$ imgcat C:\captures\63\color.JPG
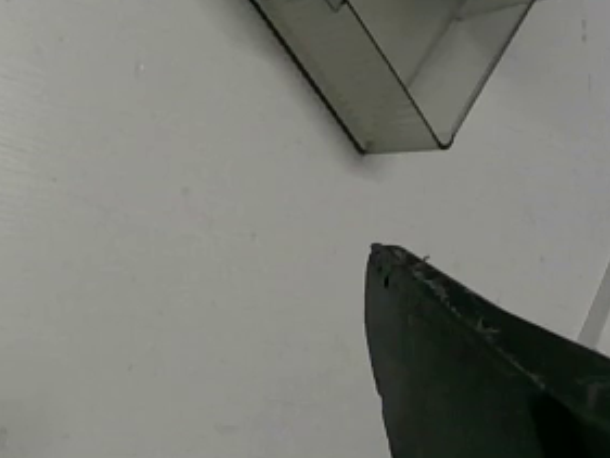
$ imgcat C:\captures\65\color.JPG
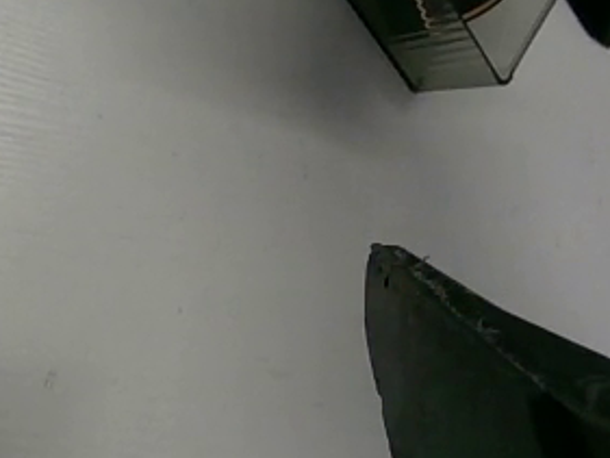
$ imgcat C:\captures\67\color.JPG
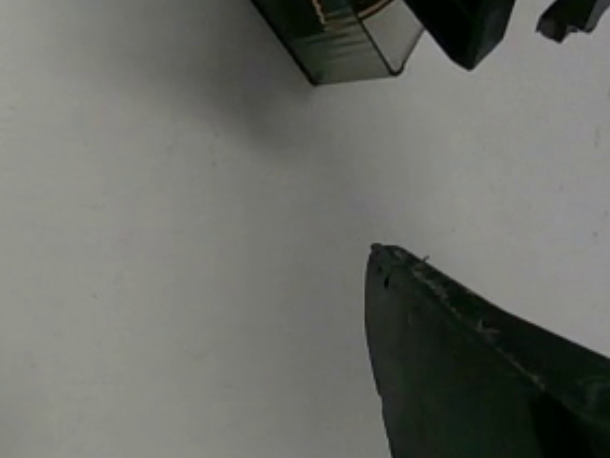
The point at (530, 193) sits 565 mm from the camera.
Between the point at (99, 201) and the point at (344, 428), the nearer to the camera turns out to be the point at (99, 201).
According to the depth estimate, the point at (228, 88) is 382 mm from the camera.
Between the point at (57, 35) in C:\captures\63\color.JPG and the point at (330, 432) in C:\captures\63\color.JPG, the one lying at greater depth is the point at (330, 432) in C:\captures\63\color.JPG.
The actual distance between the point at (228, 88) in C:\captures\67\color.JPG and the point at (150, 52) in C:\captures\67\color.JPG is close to 45 mm.
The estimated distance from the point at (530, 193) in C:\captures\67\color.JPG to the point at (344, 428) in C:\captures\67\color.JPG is 217 mm.
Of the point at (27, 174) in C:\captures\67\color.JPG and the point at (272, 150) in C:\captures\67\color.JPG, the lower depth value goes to the point at (27, 174) in C:\captures\67\color.JPG.
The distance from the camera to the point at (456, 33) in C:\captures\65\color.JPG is 364 mm.
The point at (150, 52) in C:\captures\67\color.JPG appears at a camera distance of 350 mm.
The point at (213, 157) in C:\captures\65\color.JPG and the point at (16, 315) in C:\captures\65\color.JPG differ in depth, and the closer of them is the point at (16, 315) in C:\captures\65\color.JPG.
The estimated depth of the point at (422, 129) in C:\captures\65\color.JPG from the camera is 415 mm.
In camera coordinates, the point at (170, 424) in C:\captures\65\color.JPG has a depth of 320 mm.
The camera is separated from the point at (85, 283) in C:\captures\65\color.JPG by 297 mm.
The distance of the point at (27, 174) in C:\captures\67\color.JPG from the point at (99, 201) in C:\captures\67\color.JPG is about 33 mm.
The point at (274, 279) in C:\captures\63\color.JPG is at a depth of 385 mm.
